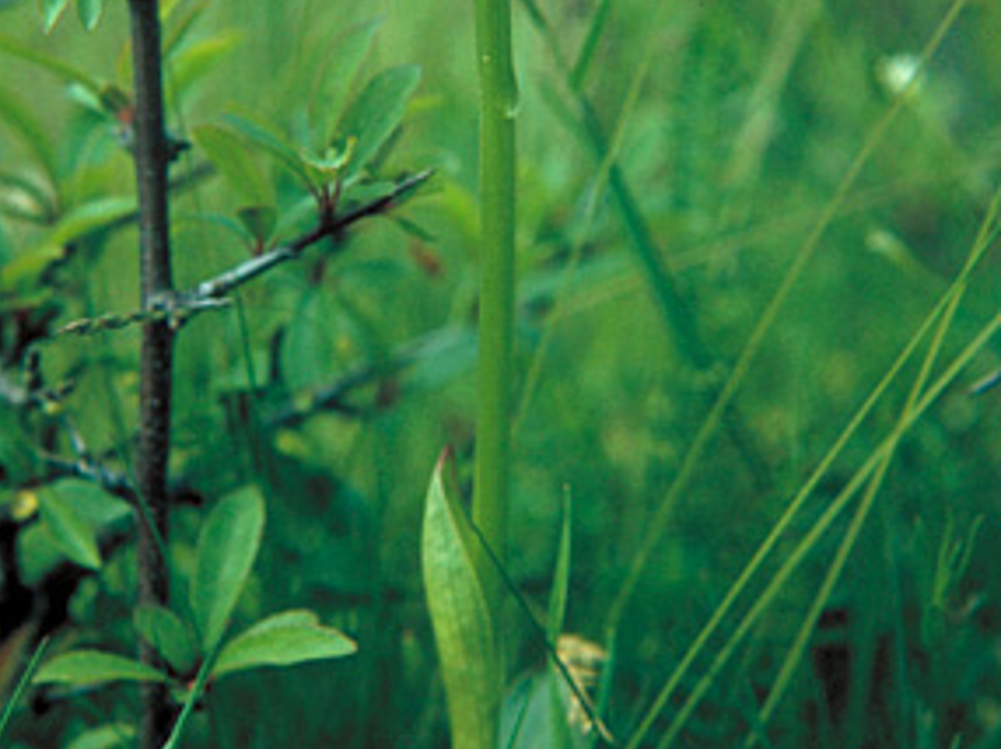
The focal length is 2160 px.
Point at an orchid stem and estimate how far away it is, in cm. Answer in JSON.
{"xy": [495, 460], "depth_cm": 24.9}
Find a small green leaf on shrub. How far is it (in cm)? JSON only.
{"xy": [225, 561], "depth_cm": 26.0}
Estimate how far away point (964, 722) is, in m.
0.300
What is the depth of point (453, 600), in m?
0.246
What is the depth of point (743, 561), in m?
0.320
